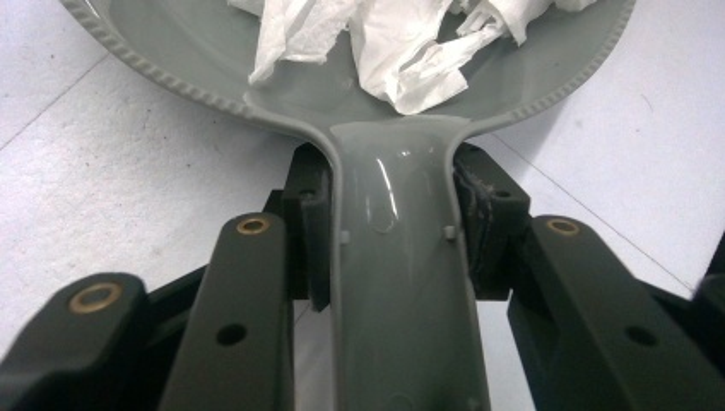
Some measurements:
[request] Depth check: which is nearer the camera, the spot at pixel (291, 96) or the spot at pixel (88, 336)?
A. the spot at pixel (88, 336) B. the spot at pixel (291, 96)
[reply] A
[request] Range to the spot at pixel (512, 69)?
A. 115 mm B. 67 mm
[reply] A
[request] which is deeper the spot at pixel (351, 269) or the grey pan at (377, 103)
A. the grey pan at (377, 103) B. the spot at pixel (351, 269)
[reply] A
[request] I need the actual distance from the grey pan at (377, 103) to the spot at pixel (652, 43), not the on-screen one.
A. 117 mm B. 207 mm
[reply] A
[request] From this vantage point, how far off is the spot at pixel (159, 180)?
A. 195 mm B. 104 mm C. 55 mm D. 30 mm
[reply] B
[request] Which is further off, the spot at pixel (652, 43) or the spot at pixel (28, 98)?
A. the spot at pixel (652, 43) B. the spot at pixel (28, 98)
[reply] A
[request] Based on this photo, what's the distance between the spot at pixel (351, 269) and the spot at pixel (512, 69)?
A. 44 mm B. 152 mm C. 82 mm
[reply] C
